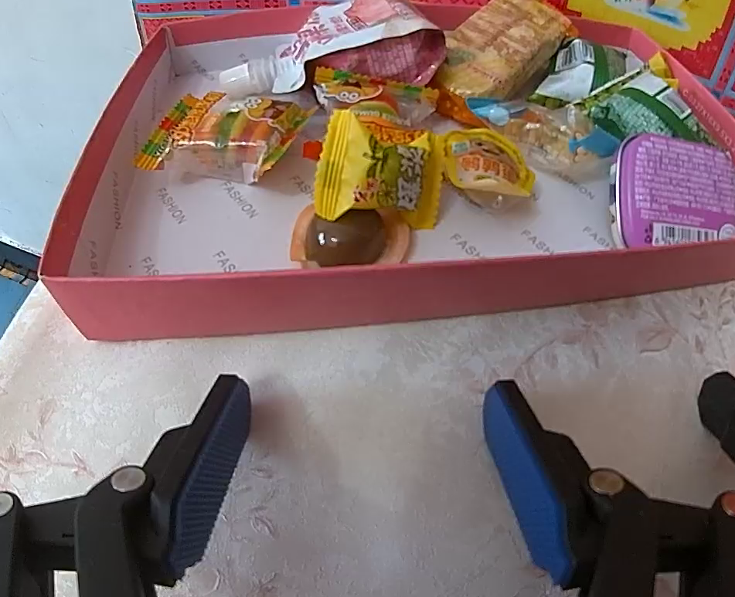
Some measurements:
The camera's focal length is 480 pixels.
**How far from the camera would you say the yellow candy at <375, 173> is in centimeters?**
Along the camera's viewing axis, the yellow candy at <375, 173> is 13 centimetres out.

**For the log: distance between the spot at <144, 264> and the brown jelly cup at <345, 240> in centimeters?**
Between the spot at <144, 264> and the brown jelly cup at <345, 240>, the distance is 7 centimetres.

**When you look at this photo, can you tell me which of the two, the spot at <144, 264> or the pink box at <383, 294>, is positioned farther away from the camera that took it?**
Checking the spot at <144, 264> against the pink box at <383, 294>, the farther from the camera turns out to be the spot at <144, 264>.

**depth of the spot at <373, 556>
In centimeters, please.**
From the viewpoint of this photo, the spot at <373, 556> is 10 centimetres away.

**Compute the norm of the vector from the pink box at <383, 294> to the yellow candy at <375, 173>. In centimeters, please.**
A string stretched from the pink box at <383, 294> to the yellow candy at <375, 173> would measure 4 centimetres.

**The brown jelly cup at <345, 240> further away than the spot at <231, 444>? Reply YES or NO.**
YES

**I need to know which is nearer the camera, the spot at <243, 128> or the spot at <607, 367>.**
Of the spot at <243, 128> and the spot at <607, 367>, the camera is closer to the spot at <607, 367>.

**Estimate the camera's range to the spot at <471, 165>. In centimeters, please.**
The estimated depth of the spot at <471, 165> from the camera is 15 centimetres.

